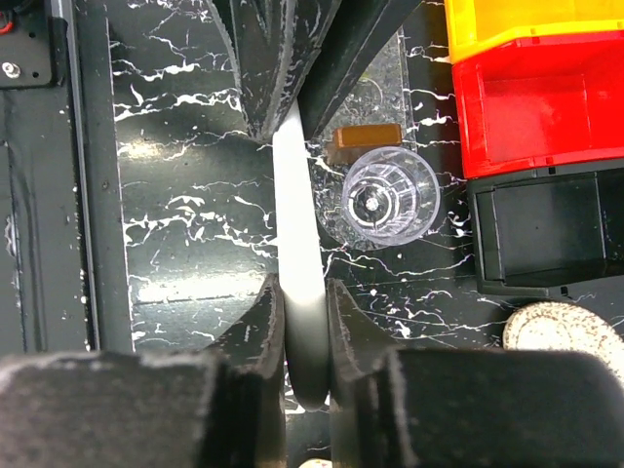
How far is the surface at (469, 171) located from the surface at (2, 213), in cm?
47.6 cm.
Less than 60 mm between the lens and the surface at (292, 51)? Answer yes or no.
No.
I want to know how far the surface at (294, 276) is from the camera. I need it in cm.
11.6 cm.
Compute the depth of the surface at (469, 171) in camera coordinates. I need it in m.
0.395 m.
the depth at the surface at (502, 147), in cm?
42.8 cm.
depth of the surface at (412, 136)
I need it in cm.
41.9 cm.
